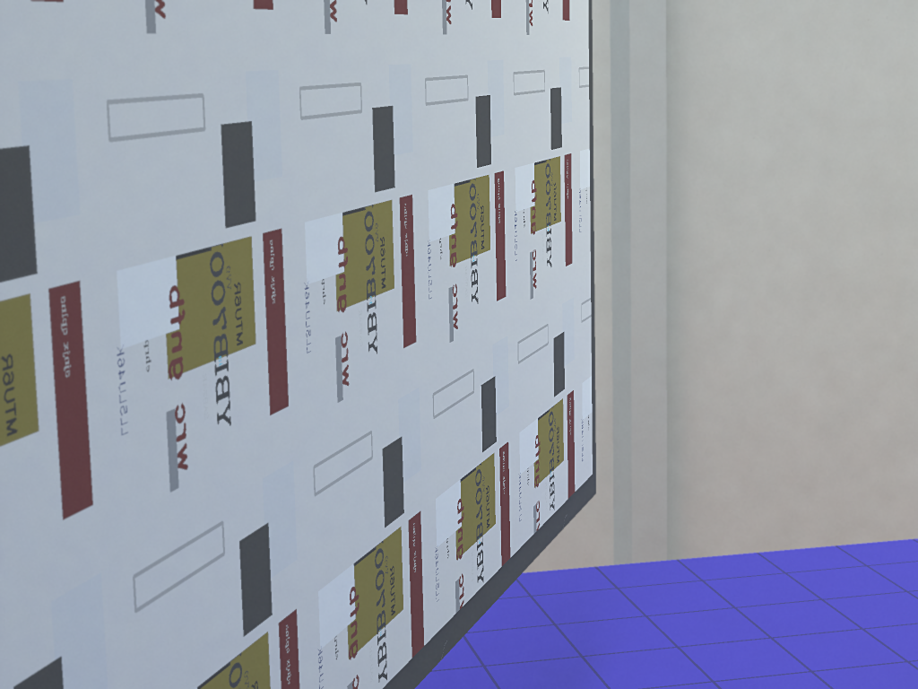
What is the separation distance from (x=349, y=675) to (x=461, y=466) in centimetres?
11.0

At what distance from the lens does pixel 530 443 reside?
0.65 meters

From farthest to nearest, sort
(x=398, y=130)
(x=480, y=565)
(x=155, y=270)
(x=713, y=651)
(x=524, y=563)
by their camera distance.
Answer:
(x=713, y=651) → (x=524, y=563) → (x=480, y=565) → (x=398, y=130) → (x=155, y=270)

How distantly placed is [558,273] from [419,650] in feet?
0.66

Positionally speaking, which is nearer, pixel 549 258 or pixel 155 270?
pixel 155 270

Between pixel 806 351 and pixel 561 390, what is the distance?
2.20 metres

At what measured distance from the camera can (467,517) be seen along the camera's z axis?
58.0 centimetres

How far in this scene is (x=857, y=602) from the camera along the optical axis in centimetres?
89.4

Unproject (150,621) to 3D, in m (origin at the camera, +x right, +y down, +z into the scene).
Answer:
(-0.065, 0.059, 0.366)

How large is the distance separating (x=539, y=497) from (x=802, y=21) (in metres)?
2.22

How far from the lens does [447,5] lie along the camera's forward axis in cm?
54.3

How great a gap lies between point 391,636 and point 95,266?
20.6 centimetres

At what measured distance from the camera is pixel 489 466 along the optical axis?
0.60 meters

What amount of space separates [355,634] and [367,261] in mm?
104

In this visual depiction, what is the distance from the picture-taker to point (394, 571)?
513mm

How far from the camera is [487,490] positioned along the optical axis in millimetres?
601

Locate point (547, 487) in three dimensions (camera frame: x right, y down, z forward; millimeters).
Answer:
(35, 56, 680)

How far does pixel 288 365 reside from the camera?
43.2 centimetres

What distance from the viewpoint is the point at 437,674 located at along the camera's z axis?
31.67 inches

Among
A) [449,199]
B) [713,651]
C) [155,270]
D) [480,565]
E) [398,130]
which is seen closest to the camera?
[155,270]

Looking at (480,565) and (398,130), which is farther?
(480,565)

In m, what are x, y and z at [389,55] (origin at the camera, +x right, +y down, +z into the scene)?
(-0.020, -0.083, 0.495)

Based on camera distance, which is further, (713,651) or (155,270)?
(713,651)
